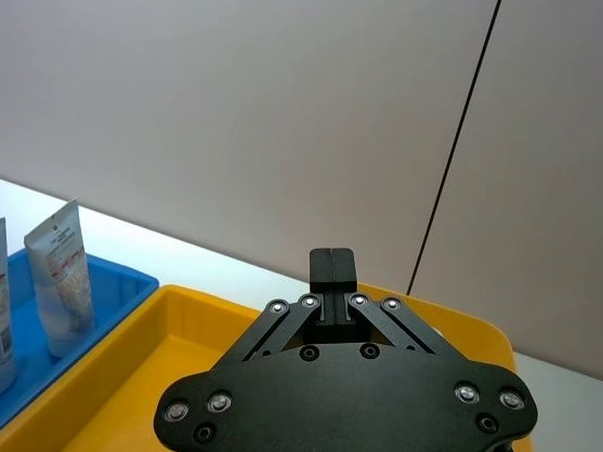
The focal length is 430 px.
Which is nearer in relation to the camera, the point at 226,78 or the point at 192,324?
the point at 192,324

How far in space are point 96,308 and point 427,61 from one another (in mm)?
488

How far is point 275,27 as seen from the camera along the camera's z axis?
532 mm

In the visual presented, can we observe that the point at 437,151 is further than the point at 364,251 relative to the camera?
No

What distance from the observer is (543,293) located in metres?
0.536

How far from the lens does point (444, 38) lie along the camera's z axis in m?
0.466

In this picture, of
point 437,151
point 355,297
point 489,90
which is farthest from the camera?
point 437,151

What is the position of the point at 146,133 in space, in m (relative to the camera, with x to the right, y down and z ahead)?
(-0.241, -0.145, 0.665)

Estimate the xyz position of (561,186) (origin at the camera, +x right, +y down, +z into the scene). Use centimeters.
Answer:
(30.0, -4.6, 47.7)

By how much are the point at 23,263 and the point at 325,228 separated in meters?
0.378

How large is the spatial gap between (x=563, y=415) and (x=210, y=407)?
0.557 meters

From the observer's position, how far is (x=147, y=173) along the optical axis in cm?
69.8

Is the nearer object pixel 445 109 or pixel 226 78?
pixel 445 109

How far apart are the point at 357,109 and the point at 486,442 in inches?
18.97

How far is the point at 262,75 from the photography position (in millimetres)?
562

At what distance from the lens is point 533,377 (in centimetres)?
55.4

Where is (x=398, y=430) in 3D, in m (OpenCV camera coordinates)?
(0.023, 0.048, 0.099)

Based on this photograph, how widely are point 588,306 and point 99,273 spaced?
1.959ft

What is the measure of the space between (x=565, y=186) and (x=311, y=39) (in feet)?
1.149

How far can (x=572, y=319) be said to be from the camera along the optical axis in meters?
0.536

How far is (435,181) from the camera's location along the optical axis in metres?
0.533

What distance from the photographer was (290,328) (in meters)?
0.146

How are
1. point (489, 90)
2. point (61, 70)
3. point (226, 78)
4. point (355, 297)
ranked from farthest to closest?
1. point (61, 70)
2. point (226, 78)
3. point (489, 90)
4. point (355, 297)
